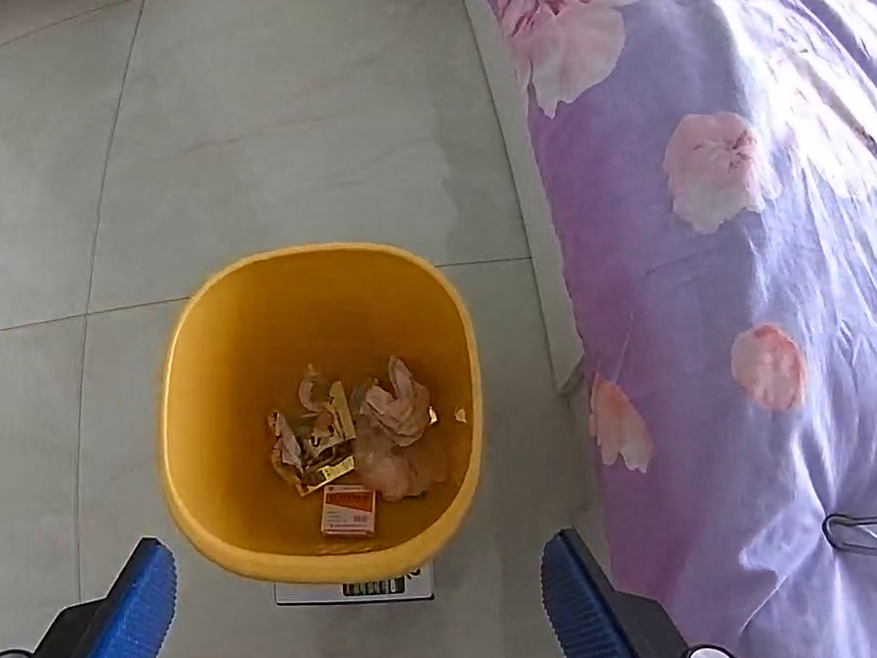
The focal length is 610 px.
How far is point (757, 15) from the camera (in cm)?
31.4
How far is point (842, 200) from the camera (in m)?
0.270
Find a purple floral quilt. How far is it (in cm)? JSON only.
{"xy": [849, 180], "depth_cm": 27.3}
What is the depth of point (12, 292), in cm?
90.0
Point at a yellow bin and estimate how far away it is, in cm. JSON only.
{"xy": [345, 307], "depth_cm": 49.5}
